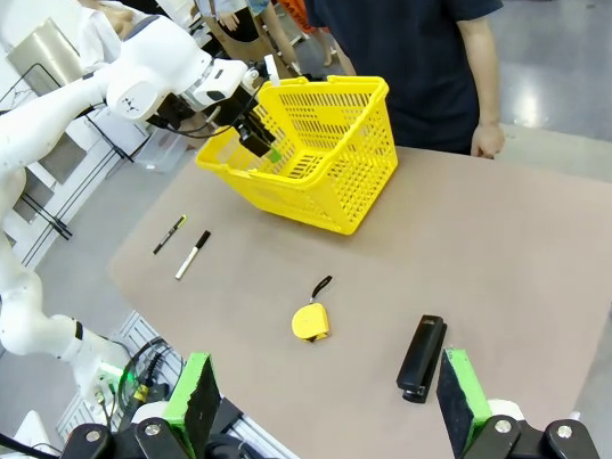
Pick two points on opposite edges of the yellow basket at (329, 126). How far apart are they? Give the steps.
True span ≈ 31.7 cm
Opposite edges: (265, 210), (351, 77)
Span in pixels = sqrt((351 - 265)^2 + (210 - 77)^2) = 158 px
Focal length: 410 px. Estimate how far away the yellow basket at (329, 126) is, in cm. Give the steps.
Distance = focal length * true span / span in pixels = 410 * 31.7 / 158 = 82.3 cm
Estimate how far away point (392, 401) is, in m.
0.535
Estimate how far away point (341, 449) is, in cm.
52.3
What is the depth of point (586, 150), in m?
1.643
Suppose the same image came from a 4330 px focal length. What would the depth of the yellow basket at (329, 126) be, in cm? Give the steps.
Distance = focal length * true span / span in pixels = 4330 * 31.7 / 158 = 868.7 cm
